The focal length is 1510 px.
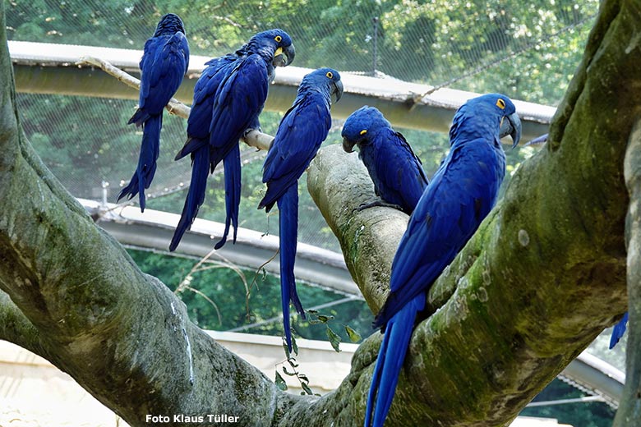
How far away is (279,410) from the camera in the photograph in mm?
4391

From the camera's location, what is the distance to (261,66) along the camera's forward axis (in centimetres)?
555

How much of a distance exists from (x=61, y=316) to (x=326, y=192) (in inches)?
82.8

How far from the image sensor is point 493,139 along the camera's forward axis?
11.7ft

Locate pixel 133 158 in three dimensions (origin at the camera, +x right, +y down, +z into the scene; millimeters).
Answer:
(-1172, -342, 9445)

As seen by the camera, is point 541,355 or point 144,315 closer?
point 541,355

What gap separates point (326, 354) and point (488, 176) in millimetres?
6589

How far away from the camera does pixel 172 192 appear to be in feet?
33.0

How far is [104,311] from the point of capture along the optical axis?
3.40 m

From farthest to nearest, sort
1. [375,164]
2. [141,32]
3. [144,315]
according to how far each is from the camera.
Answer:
1. [141,32]
2. [375,164]
3. [144,315]

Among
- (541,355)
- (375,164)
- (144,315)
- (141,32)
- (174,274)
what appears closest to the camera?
(541,355)

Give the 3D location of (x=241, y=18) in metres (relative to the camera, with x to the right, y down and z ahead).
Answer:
(-0.42, -1.04, 8.06)

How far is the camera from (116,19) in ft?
25.8

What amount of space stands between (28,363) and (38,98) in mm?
1669

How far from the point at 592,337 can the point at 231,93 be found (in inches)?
120

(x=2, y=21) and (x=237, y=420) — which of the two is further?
(x=237, y=420)

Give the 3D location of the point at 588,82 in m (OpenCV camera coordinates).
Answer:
(0.33, -0.16, 1.88)

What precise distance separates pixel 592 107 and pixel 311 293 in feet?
53.2

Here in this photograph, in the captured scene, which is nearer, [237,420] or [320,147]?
[237,420]

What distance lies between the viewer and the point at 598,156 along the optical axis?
6.19ft

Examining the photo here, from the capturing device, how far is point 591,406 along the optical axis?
19359mm

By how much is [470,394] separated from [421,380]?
0.15 m

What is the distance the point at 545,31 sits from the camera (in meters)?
8.42
